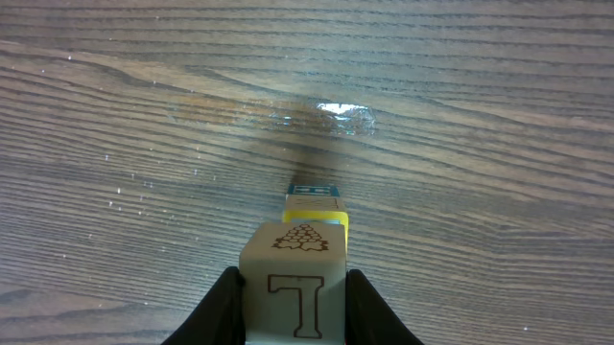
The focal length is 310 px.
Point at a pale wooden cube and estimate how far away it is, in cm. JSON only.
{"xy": [293, 254], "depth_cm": 8.9}
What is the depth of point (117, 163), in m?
0.202
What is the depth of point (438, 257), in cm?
20.4
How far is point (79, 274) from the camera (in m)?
0.214
